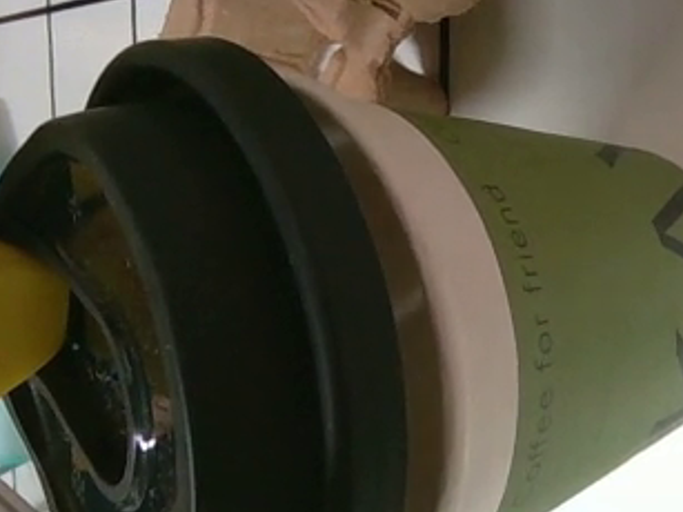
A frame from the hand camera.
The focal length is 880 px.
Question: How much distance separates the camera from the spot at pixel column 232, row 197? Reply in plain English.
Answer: The spot at pixel column 232, row 197 is at a depth of 0.103 meters.

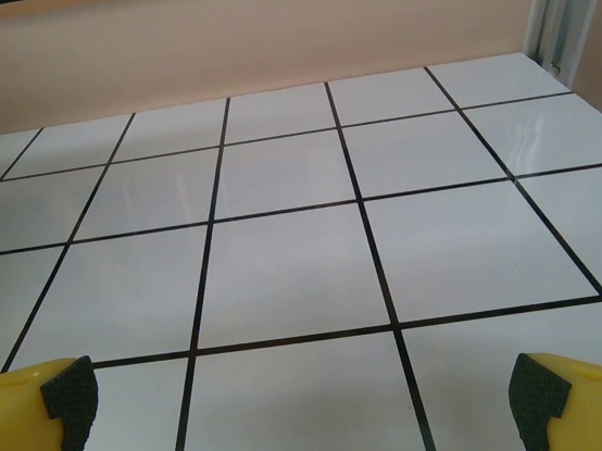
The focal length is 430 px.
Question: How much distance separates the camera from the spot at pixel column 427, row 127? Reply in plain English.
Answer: The spot at pixel column 427, row 127 is at a depth of 0.341 meters.

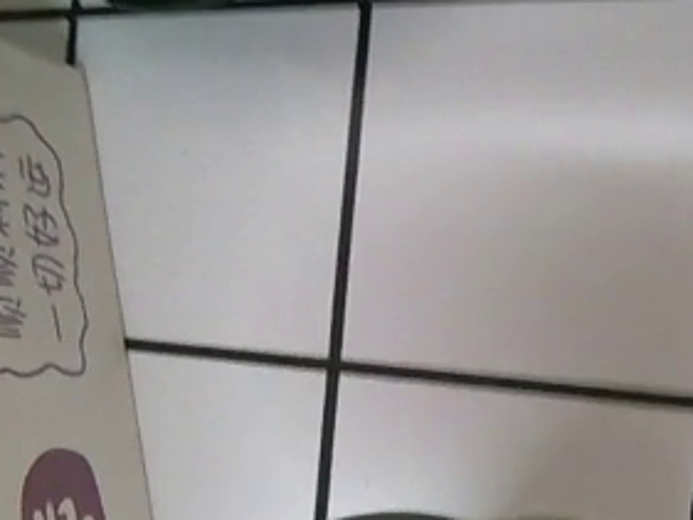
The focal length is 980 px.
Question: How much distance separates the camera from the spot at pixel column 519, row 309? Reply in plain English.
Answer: The spot at pixel column 519, row 309 is at a depth of 0.245 meters.

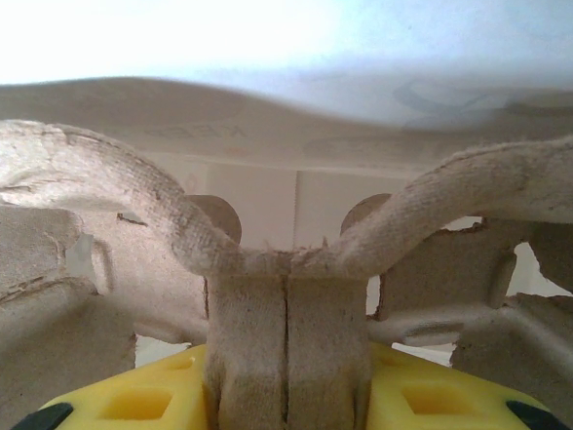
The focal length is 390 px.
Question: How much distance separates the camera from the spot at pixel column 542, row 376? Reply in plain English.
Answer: The spot at pixel column 542, row 376 is at a depth of 0.094 meters.

